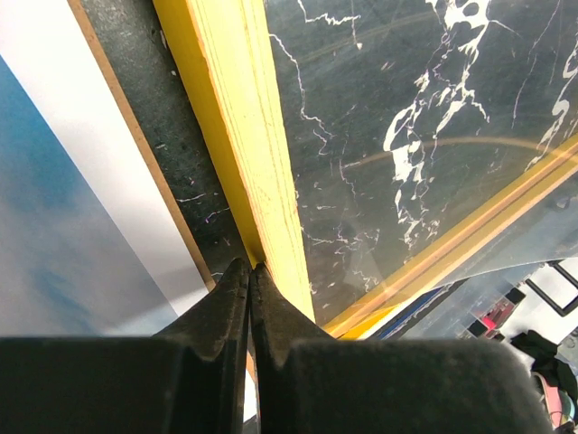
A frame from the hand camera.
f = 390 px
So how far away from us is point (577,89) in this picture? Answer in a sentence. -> The camera sees point (577,89) at a depth of 27.9 centimeters.
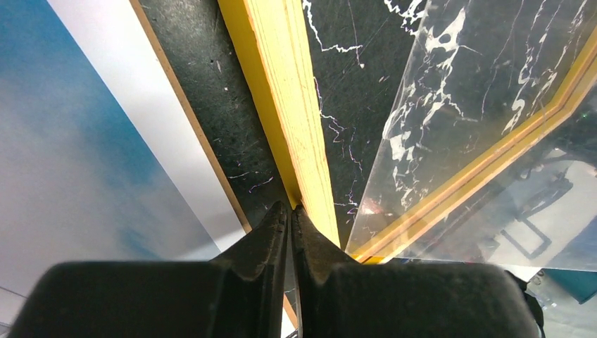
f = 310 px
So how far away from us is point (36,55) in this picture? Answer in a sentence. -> The camera sees point (36,55) at a depth of 6.6 centimeters.
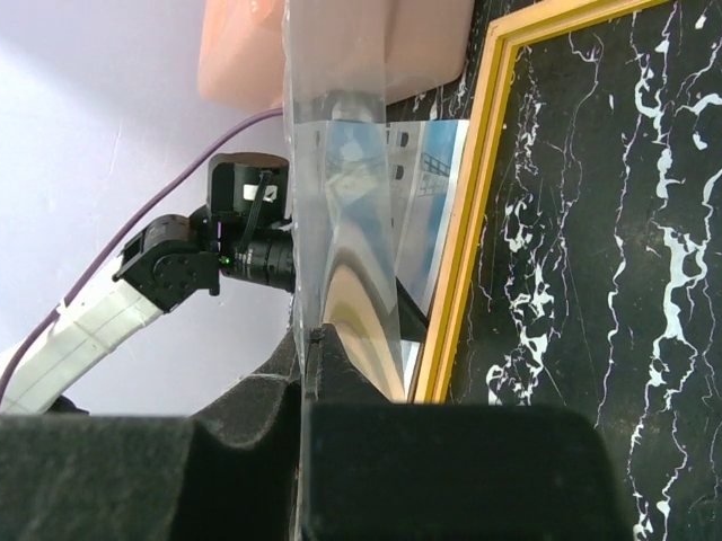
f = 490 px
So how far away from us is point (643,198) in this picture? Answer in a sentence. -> The camera sees point (643,198) at a depth of 30.1 centimeters.
